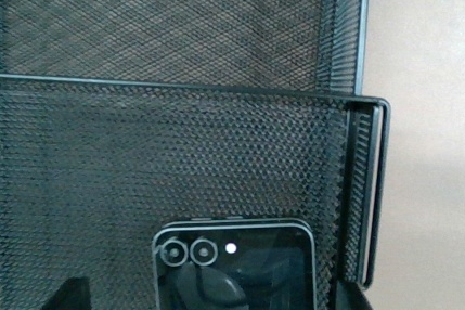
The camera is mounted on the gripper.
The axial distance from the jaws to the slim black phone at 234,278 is 0.8 inches.
